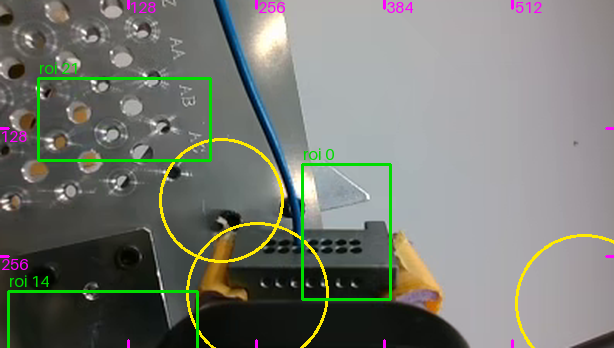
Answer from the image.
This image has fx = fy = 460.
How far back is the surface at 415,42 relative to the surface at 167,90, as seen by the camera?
My estimate is 6.3 cm.
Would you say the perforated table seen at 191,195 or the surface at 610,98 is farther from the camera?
The surface at 610,98 is more distant.
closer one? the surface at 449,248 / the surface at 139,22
That would be the surface at 139,22.
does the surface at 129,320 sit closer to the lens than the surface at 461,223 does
Yes.
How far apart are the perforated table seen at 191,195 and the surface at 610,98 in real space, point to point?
The distance is about 28.0 cm.
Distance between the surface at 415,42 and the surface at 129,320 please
I get 20.0 cm.
